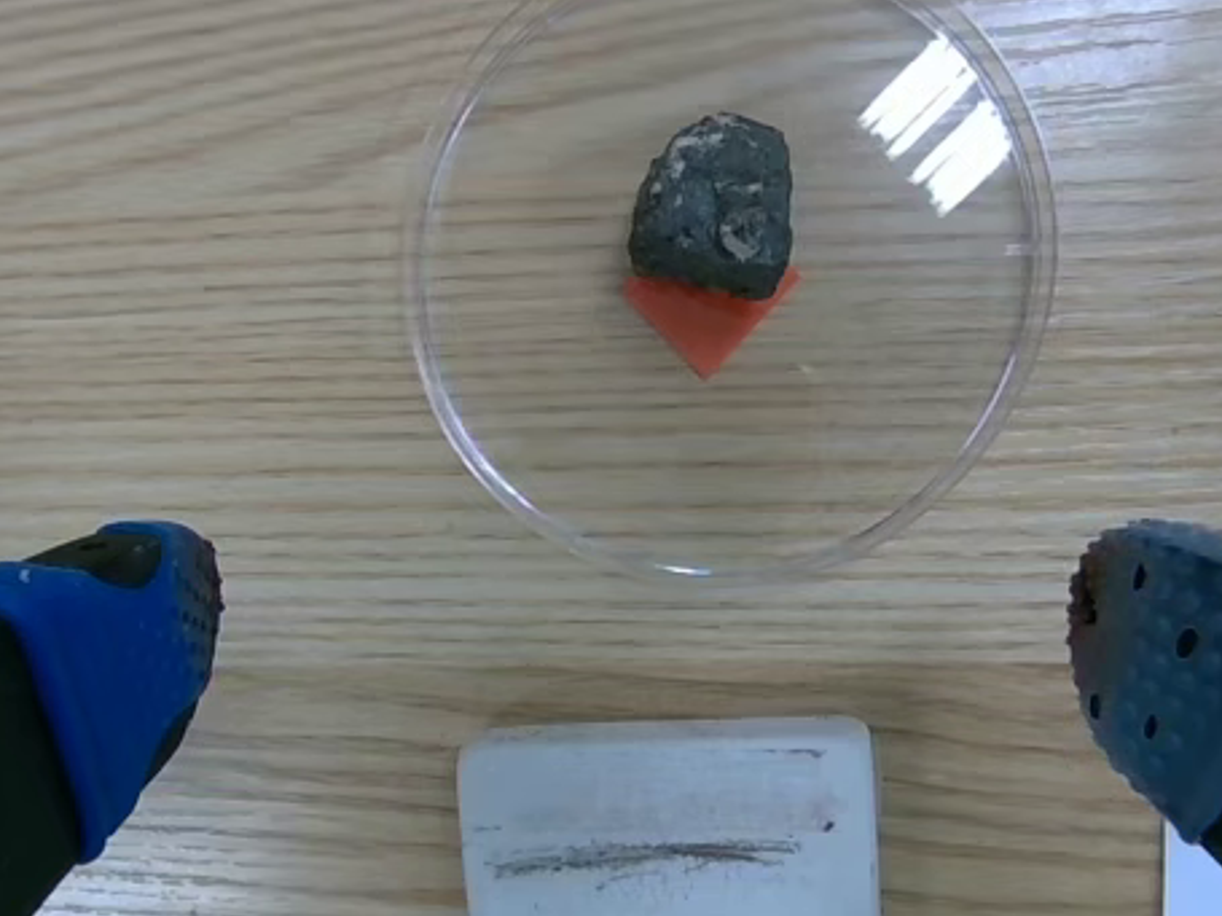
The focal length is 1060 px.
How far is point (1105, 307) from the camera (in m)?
0.15
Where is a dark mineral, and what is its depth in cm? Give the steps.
Location: (713, 218)
Opposite edges: (701, 286), (737, 118)
Span in the image = √((737 − 701)² + (286 − 118)²) = 172 px
Actual span ≈ 2.3 cm
Distance from the camera = focal length × actual span ÷ span in the image = 1060 × 2.3 ÷ 172 = 14.2 cm
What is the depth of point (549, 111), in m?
0.16
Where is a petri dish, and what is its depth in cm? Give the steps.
Location: (766, 474)
Opposite edges: (406, 252), (1054, 252)
Span in the image = 1054 − 406 = 648 px
Actual span ≈ 9.6 cm
Distance from the camera = focal length × actual span ÷ span in the image = 1060 × 9.6 ÷ 648 = 15.7 cm
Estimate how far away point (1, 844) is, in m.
0.08
